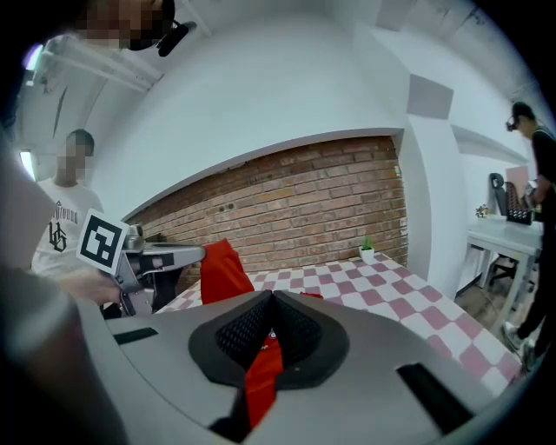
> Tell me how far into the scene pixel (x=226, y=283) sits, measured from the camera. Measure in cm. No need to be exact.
20 centimetres
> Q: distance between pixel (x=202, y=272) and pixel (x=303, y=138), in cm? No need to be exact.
66 centimetres
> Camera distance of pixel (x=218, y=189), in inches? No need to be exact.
31 inches
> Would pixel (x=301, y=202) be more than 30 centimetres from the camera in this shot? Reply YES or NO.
YES
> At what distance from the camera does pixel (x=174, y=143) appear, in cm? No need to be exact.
66 centimetres
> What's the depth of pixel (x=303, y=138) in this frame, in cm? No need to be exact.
54 centimetres
